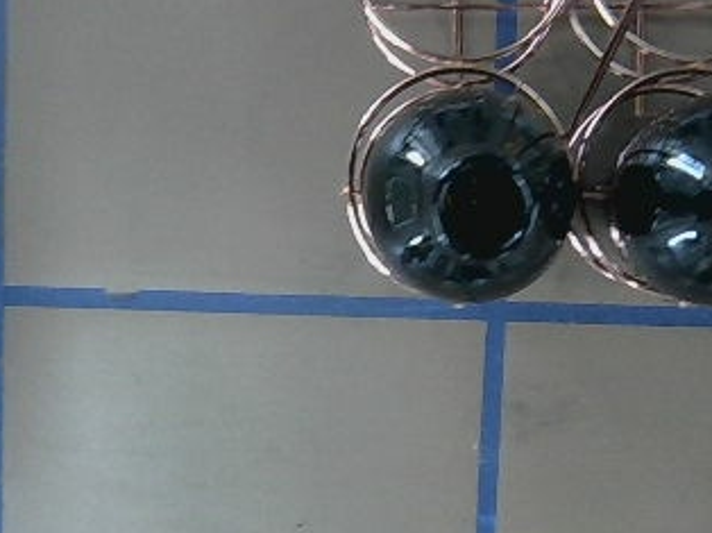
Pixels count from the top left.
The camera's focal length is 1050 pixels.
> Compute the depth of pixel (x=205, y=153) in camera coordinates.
51.3 cm
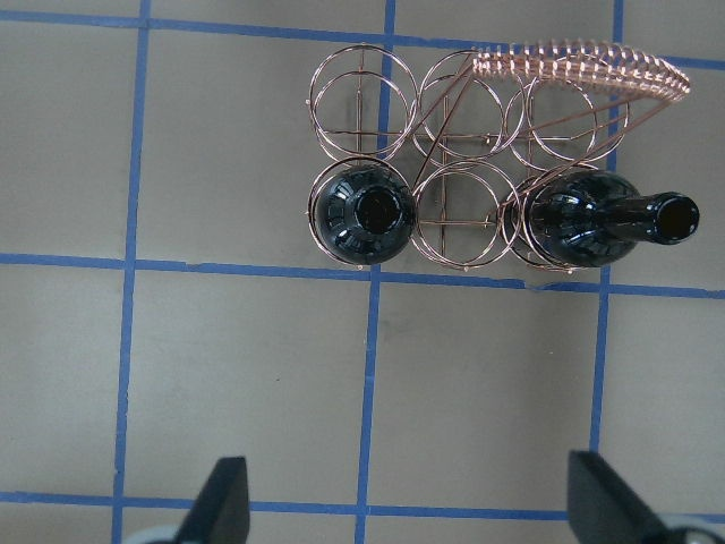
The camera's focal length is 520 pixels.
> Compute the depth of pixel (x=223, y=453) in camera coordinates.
52.5 cm
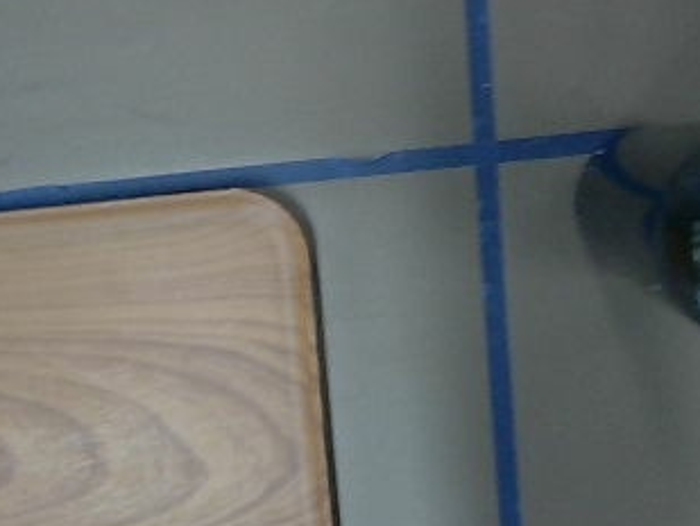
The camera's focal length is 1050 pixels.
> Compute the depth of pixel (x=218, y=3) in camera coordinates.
46.1 cm
